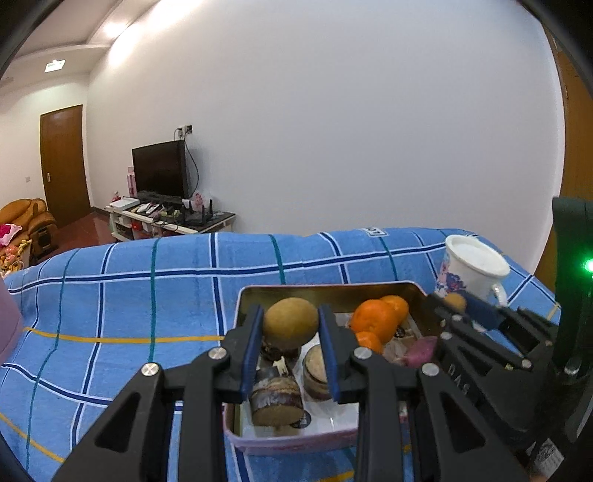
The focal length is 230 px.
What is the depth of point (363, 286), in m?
0.234
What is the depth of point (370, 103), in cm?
89.7
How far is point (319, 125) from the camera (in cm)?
105.9
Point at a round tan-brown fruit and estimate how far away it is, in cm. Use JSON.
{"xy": [291, 322], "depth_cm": 10.3}
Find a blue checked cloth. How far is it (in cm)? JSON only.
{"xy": [112, 300], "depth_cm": 20.8}
